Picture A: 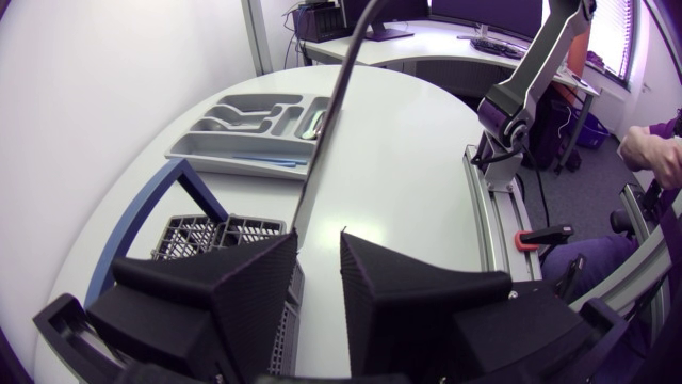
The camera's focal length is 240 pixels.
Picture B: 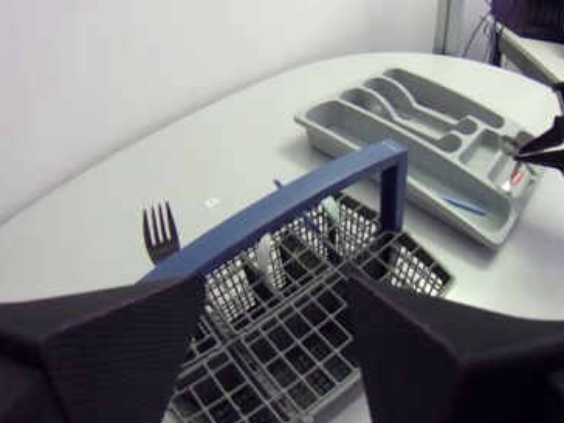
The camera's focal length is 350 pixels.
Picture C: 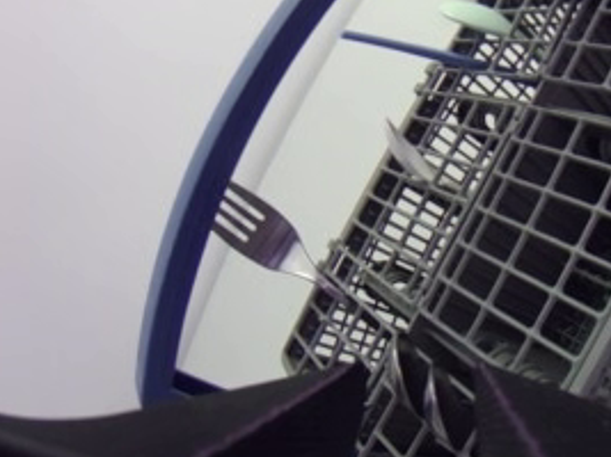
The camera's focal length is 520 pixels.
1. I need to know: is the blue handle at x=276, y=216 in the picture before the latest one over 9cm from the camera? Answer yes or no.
yes
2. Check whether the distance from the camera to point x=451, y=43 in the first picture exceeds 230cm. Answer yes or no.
no
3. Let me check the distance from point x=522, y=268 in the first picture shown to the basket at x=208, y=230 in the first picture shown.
about 37.7cm
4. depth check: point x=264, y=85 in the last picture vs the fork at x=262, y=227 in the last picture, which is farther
the fork at x=262, y=227 in the last picture
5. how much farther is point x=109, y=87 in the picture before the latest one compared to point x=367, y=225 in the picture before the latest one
about 28.4cm
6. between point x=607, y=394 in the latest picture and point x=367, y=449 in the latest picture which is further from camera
point x=367, y=449 in the latest picture
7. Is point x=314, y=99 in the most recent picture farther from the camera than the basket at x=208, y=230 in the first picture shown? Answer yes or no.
yes
